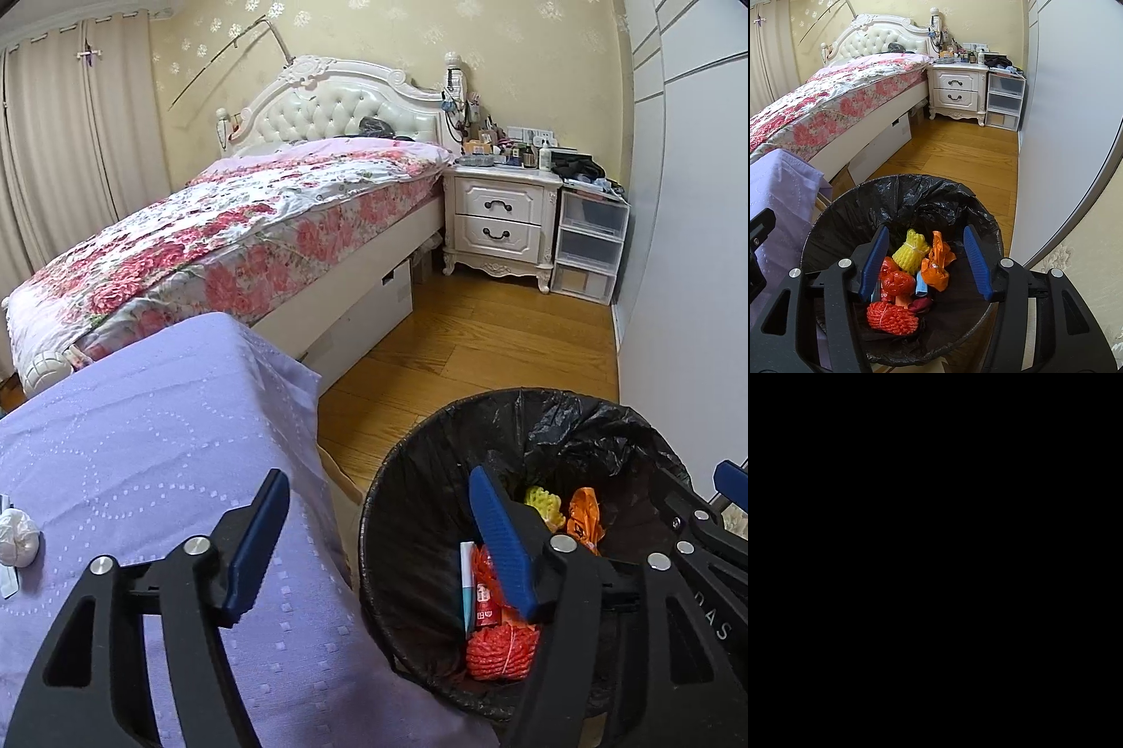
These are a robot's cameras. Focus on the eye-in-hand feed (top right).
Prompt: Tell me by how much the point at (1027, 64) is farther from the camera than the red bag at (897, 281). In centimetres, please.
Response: 98.4

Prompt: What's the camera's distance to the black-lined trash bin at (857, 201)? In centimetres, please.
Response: 27.1

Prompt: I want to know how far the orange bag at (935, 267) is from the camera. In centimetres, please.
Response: 23.3

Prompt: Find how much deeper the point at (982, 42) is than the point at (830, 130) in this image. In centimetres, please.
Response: 60.8

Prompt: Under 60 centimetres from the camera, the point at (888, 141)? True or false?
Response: false

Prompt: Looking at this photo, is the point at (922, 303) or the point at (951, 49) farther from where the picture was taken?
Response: point at (951, 49)

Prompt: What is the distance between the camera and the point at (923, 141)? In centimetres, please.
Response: 139.0

